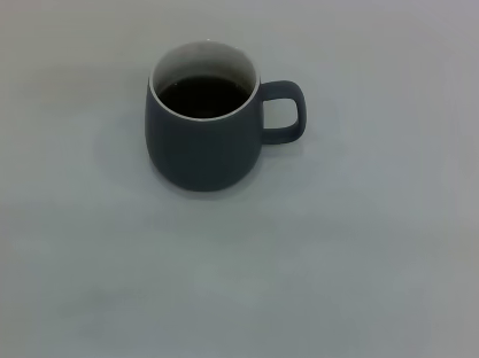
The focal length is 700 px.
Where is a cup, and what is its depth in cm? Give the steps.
Location: (206, 139)
Edge pixels: (178, 185), (251, 62)
Apparent span = sqrt((251 - 178)^2 + (185 - 62)^2) = 143 px
True span ≈ 11.2 cm
Distance = focal length * true span / apparent span = 700 * 11.2 / 143 = 54.8 cm
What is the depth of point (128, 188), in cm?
57.7
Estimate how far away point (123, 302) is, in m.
0.53
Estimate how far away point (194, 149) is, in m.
0.53
